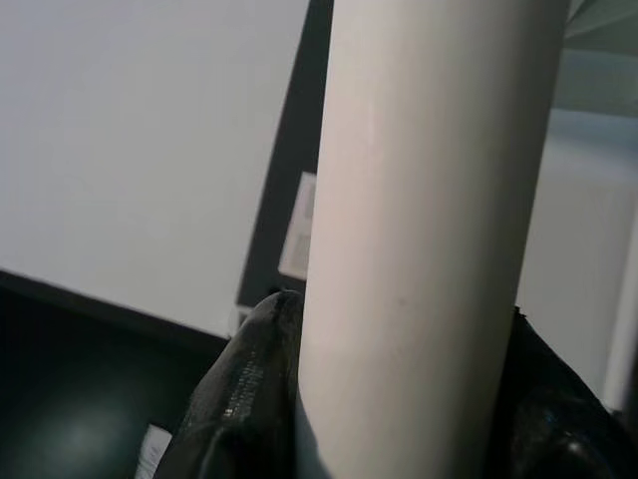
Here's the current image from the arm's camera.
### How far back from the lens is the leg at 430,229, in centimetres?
5.7cm.

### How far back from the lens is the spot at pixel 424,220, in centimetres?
5.7cm.

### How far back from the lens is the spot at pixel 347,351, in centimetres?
6.0cm.

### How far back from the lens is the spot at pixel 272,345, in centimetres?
6.8cm.

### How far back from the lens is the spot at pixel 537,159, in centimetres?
6.0cm.

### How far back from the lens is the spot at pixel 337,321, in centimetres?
6.1cm.

